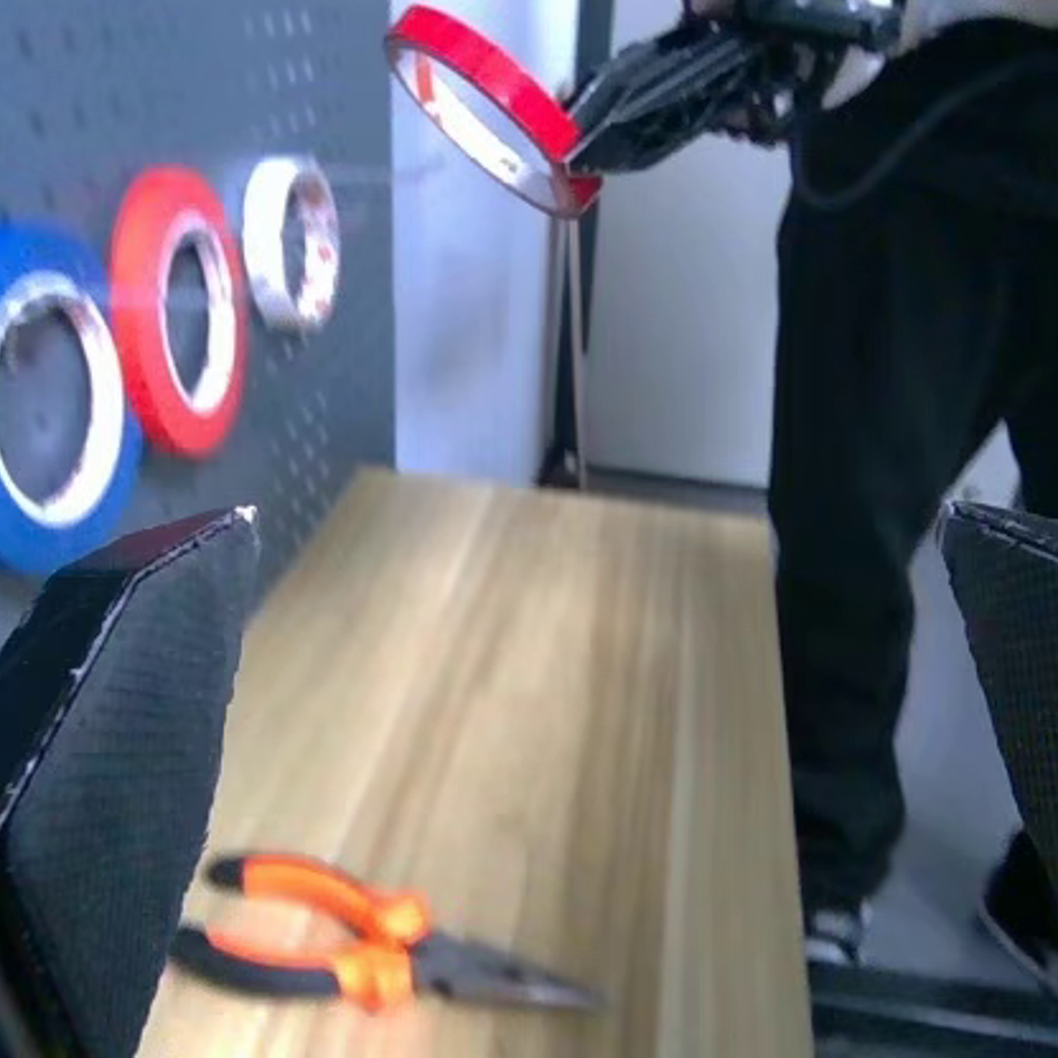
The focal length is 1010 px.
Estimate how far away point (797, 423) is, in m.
0.842
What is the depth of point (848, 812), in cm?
94.2
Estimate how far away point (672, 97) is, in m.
0.346
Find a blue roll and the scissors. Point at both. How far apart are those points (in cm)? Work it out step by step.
Blue roll: at (8, 268), depth ≈ 29.2 cm
Scissors: at (398, 957), depth ≈ 34.6 cm
Difference across the image ≈ 25.4 cm
Depth difference = 34.6 − 29.2 = 5.4 cm
Total distance = √(difference across the image² + depth difference²) = √(25.4² + 5.4²) = 26.0 cm
